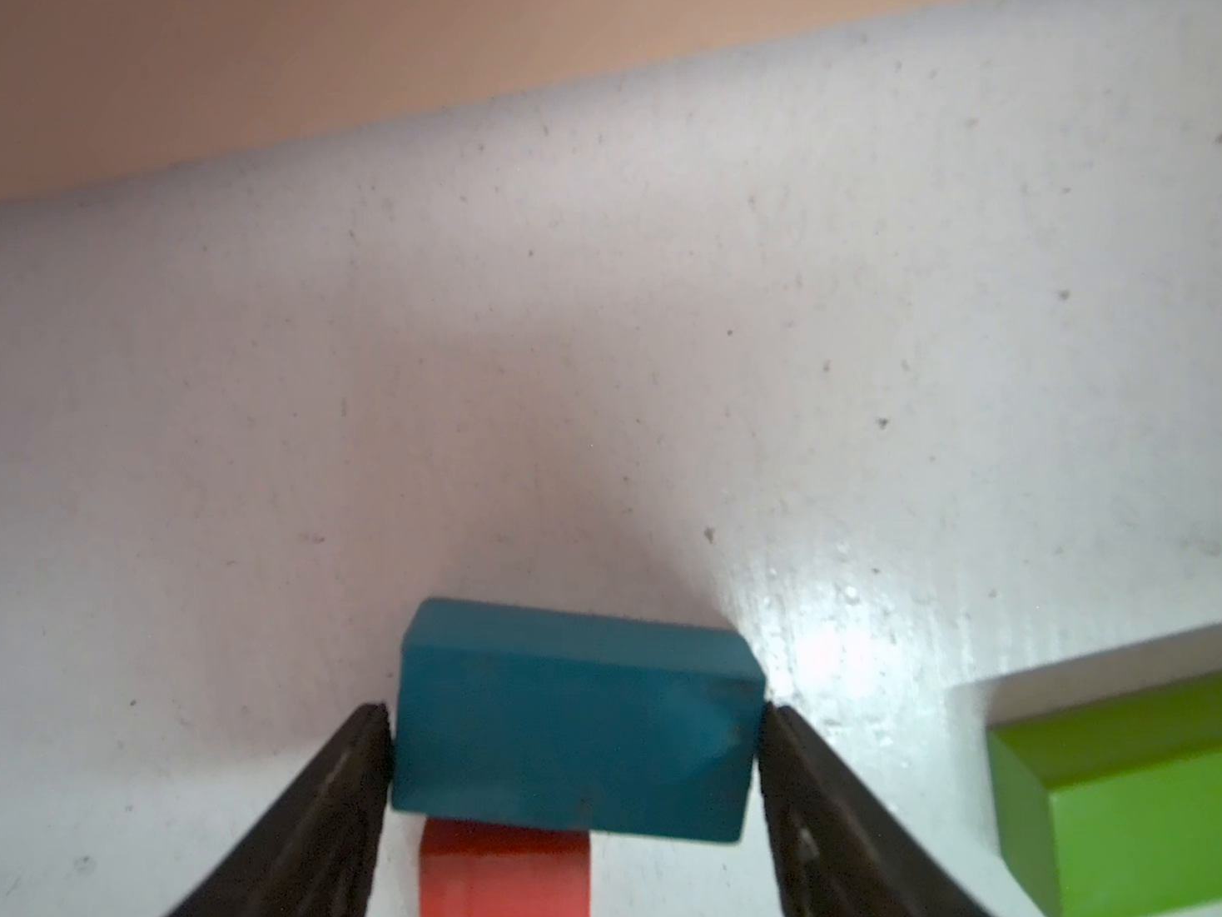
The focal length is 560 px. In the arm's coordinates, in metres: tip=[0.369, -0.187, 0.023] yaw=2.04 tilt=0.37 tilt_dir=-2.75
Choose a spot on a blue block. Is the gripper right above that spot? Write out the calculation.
Blue block: pixel (569, 720)
Spot straight below the gripper: (570, 739)
Gap right in the picture ≈ -0.001 m
Gap up in the picture ≈ 0.007 m
Picture right, in the arm's axes = (cos(yaw), sin(yaw)) = (cos(2.04), sin(2.04)) = (-0.452, 0.892)
Picture up, in the arm's axes = (-sin(yaw), cos(yaw)) = (-0.892, -0.452)
Move = gap right * picture right + gap up * picture up = -0.001 * (-0.452, 0.892) + 0.007 * (-0.892, -0.452) = (-0.006, -0.004) m
Target = tip + move = (0.369, -0.187) + (-0.006, -0.004) = (0.363, -0.191) m
Length of the move = sqrt((-0.006)^2 + (-0.004)^2) = 0.007 m
Lined up (within 0.02 m)? 0.007 < 0.02, so yes
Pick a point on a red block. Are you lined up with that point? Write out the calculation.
Red block: pixel (503, 877)
Spot straight below the gripper: (570, 739)
Gap right in the picture ≈ -0.011 m
Gap up in the picture ≈ -0.020 m
Picture right, in the arm's axes = (cos(yaw), sin(yaw)) = (cos(2.04), sin(2.04)) = (-0.452, 0.892)
Picture up, in the arm's axes = (-sin(yaw), cos(yaw)) = (-0.892, -0.452)
Move = gap right * picture right + gap up * picture up = -0.011 * (-0.452, 0.892) + (-0.020) * (-0.892, -0.452) = (0.023, -0.001) m
Target = tip + move = (0.369, -0.187) + (0.023, -0.001) = (0.392, -0.188) m
Length of the move = sqrt(0.023^2 + (-0.001)^2) = 0.023 m
Lined up (within 0.02 m)? 0.023 >= 0.02, so no
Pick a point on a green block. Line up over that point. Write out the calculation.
Green block: pixel (1185, 794)
Spot straight below the gripper: (570, 739)
Gap right in the picture ≈ 0.101 m
Gap up in the picture ≈ -0.006 m
Picture right, in the arm's axes = (cos(yaw), sin(yaw)) = (cos(2.04), sin(2.04)) = (-0.452, 0.892)
Picture up, in the arm's axes = (-sin(yaw), cos(yaw)) = (-0.892, -0.452)
Move = gap right * picture right + gap up * picture up = 0.101 * (-0.452, 0.892) + (-0.006) * (-0.892, -0.452) = (-0.040, 0.093) m
Target = tip + move = (0.369, -0.187) + (-0.040, 0.093) = (0.329, -0.094) m
Length of the move = sqrt((-0.040)^2 + 0.093^2) = 0.101 m
Lined up before the move (within 0.02 m)? 0.101 >= 0.02, so no
